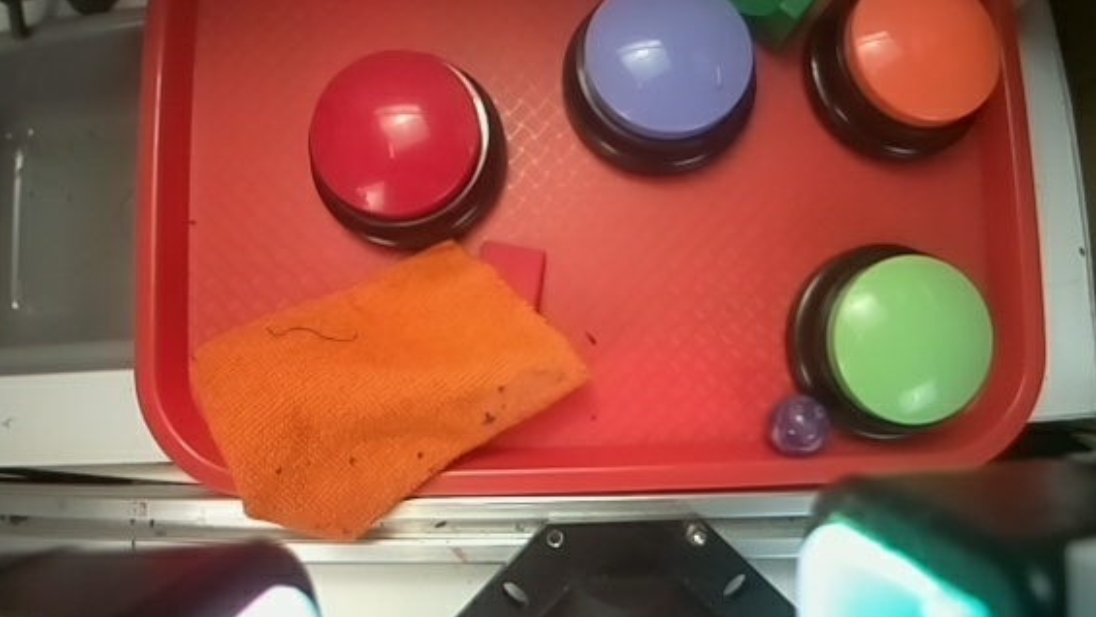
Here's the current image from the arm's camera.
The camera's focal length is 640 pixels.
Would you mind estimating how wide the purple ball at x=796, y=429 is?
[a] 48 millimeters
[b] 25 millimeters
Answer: [b] 25 millimeters
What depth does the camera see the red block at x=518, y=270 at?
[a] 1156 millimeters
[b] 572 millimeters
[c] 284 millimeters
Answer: [c] 284 millimeters
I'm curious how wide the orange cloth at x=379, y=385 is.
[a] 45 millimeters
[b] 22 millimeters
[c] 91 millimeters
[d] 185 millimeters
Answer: [c] 91 millimeters
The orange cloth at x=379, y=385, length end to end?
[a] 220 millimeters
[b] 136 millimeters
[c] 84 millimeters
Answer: [b] 136 millimeters
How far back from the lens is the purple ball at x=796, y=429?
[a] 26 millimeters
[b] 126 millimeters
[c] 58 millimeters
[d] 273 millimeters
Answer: [d] 273 millimeters
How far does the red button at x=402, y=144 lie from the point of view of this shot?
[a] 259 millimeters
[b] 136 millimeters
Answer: [a] 259 millimeters
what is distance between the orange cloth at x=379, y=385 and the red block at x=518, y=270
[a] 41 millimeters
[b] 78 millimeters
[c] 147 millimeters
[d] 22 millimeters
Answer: [b] 78 millimeters
